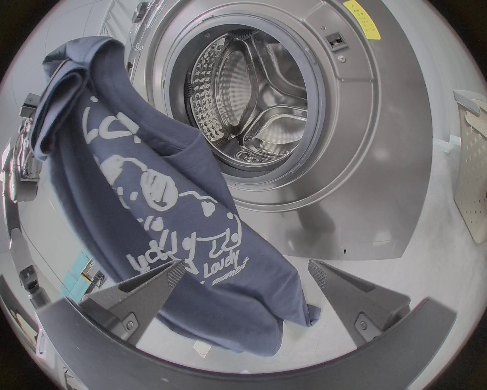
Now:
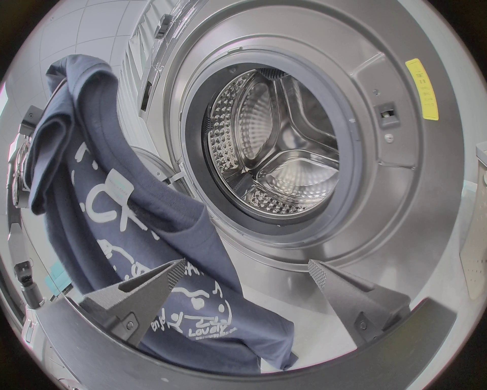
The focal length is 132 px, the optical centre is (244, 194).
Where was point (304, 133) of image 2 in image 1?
[283, 90]
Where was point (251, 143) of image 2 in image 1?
[233, 106]
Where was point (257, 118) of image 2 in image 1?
[236, 84]
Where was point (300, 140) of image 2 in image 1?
[280, 99]
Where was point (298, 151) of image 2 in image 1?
[279, 108]
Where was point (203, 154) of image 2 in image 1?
[187, 116]
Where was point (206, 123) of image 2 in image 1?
[187, 89]
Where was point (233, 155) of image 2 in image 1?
[218, 124]
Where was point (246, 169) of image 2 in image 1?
[232, 136]
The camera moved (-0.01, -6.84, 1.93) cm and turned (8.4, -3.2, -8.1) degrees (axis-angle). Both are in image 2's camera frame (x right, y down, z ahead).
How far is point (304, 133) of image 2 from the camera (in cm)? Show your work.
Same point in image 1: (283, 90)
Lens distortion: too large to triangulate
Depth by eye ~ 35.8 cm
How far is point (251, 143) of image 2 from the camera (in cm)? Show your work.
Same point in image 1: (233, 106)
Lens distortion: too large to triangulate
Depth by eye ~ 51.2 cm
